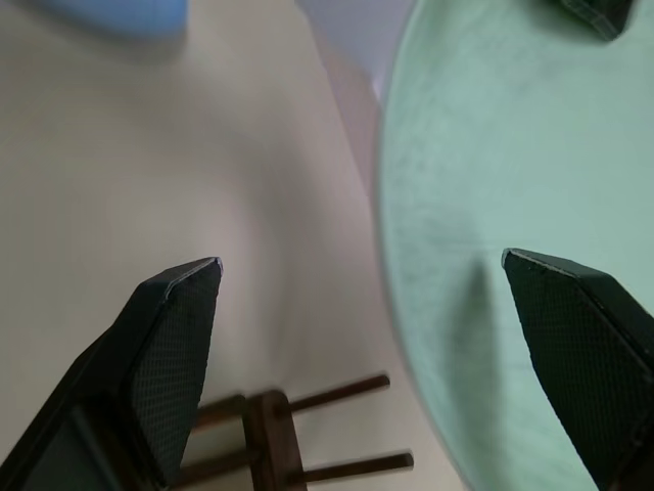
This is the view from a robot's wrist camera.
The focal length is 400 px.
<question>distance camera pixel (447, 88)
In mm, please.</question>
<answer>About 115 mm.</answer>
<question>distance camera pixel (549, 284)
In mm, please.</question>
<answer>About 82 mm.</answer>
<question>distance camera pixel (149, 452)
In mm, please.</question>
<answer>About 62 mm.</answer>
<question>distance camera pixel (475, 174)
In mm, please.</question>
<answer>About 119 mm.</answer>
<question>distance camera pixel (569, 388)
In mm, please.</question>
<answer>About 76 mm.</answer>
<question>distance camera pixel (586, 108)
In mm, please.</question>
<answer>About 127 mm.</answer>
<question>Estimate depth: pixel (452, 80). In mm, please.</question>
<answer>About 115 mm.</answer>
